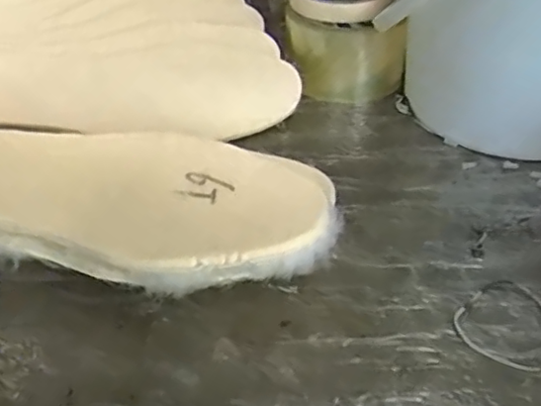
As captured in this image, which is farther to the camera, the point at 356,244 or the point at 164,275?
the point at 356,244

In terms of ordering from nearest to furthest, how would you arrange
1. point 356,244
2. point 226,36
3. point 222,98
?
1. point 356,244
2. point 222,98
3. point 226,36

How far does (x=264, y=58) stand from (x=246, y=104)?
2.25 inches

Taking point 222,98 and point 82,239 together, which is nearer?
point 82,239

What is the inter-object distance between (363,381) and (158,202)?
0.479 feet

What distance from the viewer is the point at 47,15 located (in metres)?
0.562

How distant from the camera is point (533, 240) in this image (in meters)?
0.393

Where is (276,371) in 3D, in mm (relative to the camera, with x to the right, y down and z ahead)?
(3, 87, 320)

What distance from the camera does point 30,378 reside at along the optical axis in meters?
0.319

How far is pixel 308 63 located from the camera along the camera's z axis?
54.5cm

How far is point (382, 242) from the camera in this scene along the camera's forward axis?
0.393m

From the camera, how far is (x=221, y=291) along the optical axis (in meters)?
0.356

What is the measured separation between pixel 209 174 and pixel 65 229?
0.082 meters

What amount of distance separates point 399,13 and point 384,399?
281 millimetres

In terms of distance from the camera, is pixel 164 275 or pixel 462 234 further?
pixel 462 234

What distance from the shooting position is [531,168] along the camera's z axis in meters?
0.445

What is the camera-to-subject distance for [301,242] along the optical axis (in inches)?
12.52

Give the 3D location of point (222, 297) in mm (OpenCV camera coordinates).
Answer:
(-27, 54, 356)

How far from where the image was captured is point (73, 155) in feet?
1.230

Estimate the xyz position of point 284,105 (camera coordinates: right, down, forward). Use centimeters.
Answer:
(1.1, -7.5, 47.6)

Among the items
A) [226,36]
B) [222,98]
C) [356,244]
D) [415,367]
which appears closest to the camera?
[415,367]

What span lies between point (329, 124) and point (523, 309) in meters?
0.216

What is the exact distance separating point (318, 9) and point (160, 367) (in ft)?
1.053
